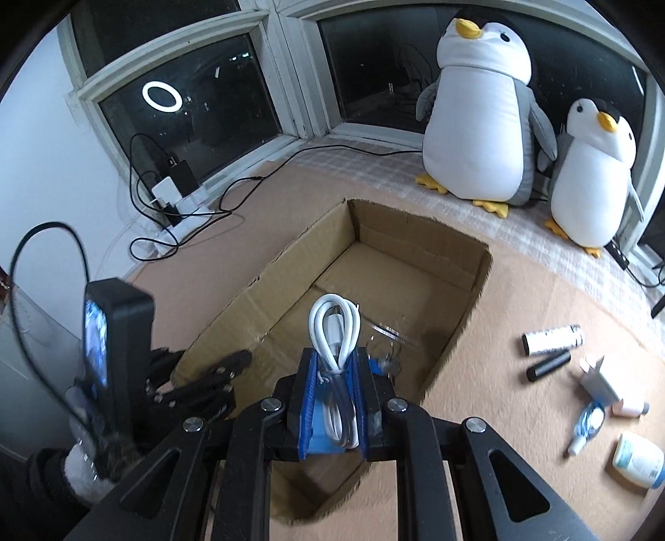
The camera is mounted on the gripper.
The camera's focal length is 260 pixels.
distance camera the black tube seen at [549, 365]
A) 16.4cm
B) 31.5cm
Answer:
A
how far away is the spot at [528, 221] from the camera in this shot
A) 13.6cm
B) 59.1cm
C) 28.4cm
Answer:
C
Figure out whether the spot at [114, 311] or the spot at [345, 269] is nearer the camera.
A) the spot at [345, 269]
B) the spot at [114, 311]
Answer:
B
Which has the lower depth value, the spot at [190, 138] or the spot at [183, 438]?
A) the spot at [190, 138]
B) the spot at [183, 438]
Answer:
B
Depth reading at the spot at [129, 383]?
A) 2.6cm
B) 5.1cm
C) 9.9cm
D) 1.3cm
Answer:
C
Guess how far the spot at [195, 480] is from the lens.
A) 4.6cm
B) 2.0cm
C) 3.1cm
D) 1.4cm
Answer:
A
